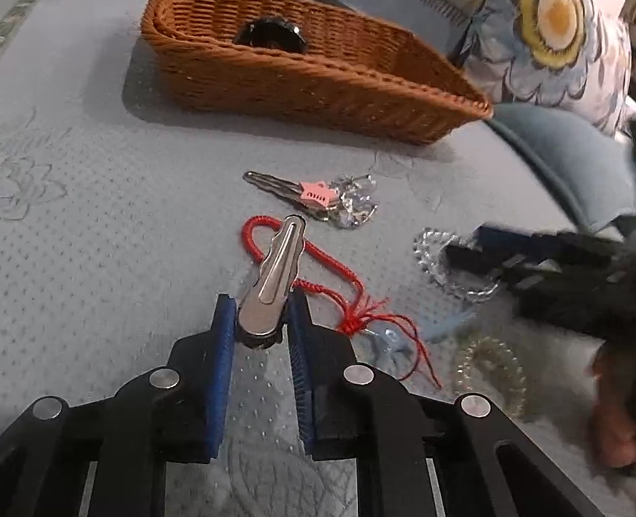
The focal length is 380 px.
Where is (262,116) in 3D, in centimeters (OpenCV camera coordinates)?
(-3.9, -10.4, 26.5)

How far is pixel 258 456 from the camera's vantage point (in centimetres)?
12.7

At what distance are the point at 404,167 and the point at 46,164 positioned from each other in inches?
9.98

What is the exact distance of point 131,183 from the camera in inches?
7.25

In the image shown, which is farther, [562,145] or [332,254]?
[562,145]

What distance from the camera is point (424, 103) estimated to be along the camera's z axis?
0.263 m

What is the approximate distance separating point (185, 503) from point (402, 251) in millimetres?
175

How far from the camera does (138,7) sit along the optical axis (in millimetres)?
372

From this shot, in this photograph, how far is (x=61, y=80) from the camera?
22.1 cm

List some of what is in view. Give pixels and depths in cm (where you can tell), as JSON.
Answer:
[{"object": "red cord", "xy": [326, 271]}, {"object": "wicker basket", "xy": [301, 81], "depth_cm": 22.9}, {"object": "bedspread", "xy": [27, 234], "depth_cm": 14.1}, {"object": "silver hair clip", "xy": [273, 277], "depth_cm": 13.8}]

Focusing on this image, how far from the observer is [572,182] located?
1.433 ft

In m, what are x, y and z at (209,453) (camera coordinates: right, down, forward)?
(-0.019, 0.038, 0.064)

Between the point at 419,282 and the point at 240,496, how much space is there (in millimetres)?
146

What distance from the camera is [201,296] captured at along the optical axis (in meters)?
0.160

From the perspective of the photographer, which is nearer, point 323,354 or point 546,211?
point 323,354

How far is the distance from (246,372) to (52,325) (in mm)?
81

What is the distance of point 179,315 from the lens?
0.150 m

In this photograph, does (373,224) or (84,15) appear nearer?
(373,224)
